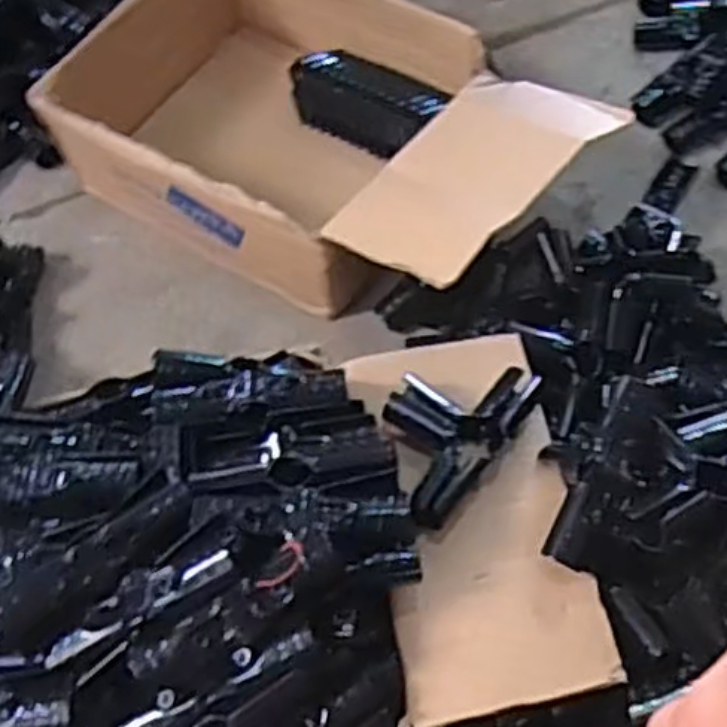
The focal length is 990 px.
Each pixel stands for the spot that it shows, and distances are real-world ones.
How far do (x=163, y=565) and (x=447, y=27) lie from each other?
56.4cm

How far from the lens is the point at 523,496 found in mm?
676

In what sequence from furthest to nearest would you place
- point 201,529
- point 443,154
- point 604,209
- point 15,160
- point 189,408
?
point 15,160
point 604,209
point 443,154
point 189,408
point 201,529

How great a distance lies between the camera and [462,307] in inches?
32.72

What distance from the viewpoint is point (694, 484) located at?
63.6 centimetres

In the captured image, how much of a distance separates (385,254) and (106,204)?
372 mm

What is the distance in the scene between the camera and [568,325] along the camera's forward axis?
79.0cm

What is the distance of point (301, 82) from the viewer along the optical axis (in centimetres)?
101.6

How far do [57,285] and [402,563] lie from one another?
20.15 inches

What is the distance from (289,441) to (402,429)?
79 mm

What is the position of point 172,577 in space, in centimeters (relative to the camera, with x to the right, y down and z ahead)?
(-10.9, 12.1, 57.7)

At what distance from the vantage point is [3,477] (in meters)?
0.645

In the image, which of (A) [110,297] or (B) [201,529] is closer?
(B) [201,529]

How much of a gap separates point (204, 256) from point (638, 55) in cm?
51.0

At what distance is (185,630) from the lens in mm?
577

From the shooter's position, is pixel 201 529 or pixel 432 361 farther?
pixel 432 361

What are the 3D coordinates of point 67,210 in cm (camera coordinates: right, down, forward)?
(-29.6, -15.3, 100.6)

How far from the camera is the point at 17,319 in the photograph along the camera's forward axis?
92.5 centimetres

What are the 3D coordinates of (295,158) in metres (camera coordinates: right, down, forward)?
(-0.066, -0.200, 0.968)

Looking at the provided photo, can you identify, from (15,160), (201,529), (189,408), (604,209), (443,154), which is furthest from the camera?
(15,160)

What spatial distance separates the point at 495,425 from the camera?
68.8 centimetres

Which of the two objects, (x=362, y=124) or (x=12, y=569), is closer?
(x=12, y=569)

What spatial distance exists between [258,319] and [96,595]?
38.3 cm
